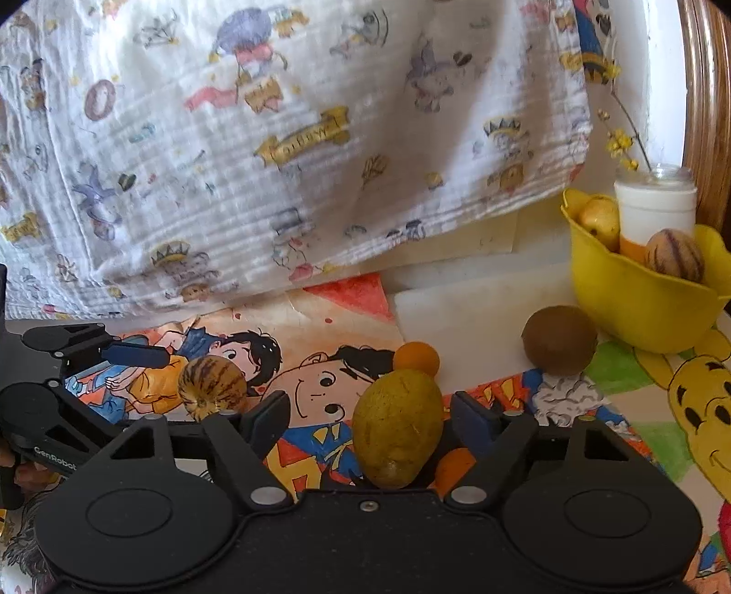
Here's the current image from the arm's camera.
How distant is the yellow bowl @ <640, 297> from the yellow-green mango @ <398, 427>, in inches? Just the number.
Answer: 8.1
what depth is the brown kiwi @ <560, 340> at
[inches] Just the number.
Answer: 8.8
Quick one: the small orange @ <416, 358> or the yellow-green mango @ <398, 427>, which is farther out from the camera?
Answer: small orange
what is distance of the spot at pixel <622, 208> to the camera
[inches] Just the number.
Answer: 8.8
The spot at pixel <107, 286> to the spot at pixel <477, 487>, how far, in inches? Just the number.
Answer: 12.9
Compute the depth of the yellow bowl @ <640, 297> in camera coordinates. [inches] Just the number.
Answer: 7.9
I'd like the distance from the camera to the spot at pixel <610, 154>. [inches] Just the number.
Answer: 10.5
